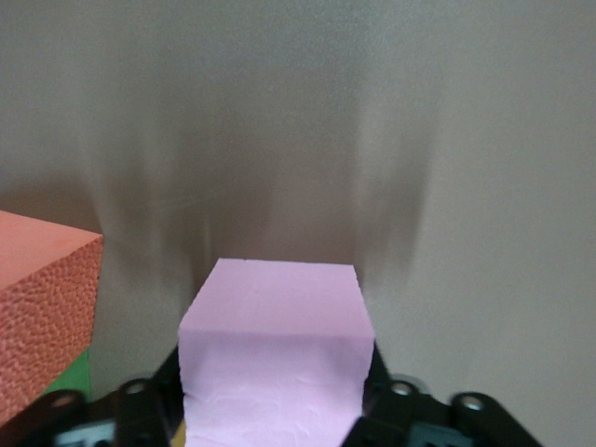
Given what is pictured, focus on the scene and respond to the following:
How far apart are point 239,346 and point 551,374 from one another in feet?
0.552

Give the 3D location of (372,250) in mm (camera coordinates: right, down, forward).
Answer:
(33, 10, 165)

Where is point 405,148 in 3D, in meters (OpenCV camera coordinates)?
(0.045, -0.034, 0.153)

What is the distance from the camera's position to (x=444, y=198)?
15.9 centimetres

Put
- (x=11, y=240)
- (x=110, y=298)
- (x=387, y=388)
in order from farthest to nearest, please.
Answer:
(x=110, y=298) → (x=11, y=240) → (x=387, y=388)

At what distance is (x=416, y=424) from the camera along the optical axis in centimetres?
9.8

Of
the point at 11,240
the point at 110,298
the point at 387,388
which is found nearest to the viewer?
the point at 387,388

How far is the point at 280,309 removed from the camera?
4.91 inches

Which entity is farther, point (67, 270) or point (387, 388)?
point (67, 270)

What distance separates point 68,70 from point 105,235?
7.0 centimetres

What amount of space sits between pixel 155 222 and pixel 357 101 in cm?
10.2

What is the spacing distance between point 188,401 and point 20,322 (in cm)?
6.2

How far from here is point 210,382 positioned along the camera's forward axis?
0.383 ft

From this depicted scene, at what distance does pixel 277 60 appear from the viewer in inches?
5.67

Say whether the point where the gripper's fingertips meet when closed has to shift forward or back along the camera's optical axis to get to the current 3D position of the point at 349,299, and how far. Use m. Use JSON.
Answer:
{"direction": "back", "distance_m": 0.027}

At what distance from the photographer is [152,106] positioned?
0.487ft

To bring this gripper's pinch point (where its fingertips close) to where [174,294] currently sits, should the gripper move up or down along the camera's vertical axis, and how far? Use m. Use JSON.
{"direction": "up", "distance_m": 0.030}

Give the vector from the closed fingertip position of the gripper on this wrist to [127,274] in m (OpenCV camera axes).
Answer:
(-0.071, -0.040, 0.004)

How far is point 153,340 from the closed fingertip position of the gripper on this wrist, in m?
0.064

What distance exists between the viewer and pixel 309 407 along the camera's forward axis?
0.122 meters

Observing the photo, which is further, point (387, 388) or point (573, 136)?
point (573, 136)

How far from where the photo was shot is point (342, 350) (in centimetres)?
11.5

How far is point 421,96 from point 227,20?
8.3cm

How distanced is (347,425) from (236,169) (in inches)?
4.27

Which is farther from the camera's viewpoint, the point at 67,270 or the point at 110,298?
the point at 110,298

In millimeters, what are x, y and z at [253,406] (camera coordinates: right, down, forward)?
(-16, 60, 120)

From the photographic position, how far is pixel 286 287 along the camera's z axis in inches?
5.57
